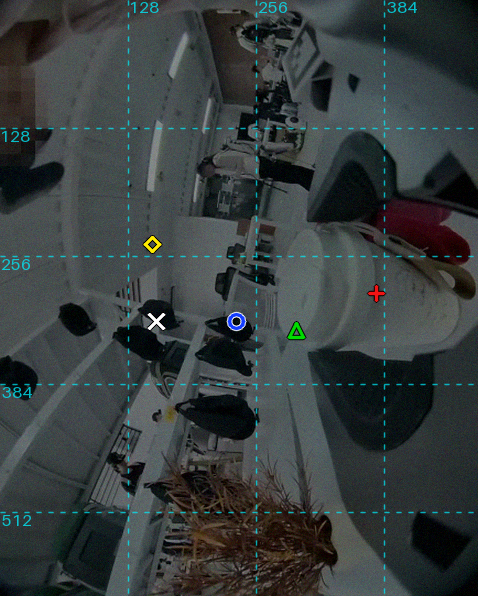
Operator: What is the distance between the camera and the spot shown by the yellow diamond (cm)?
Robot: 324.2 centimeters
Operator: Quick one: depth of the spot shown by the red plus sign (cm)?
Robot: 5.6 centimeters
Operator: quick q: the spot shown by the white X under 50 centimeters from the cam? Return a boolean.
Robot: false
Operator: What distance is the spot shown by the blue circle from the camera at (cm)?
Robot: 95.0 centimeters
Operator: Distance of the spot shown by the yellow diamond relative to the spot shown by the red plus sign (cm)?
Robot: 390.2 centimeters
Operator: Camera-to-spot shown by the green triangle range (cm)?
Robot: 7.0 centimeters
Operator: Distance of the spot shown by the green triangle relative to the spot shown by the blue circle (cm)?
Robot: 89.0 centimeters
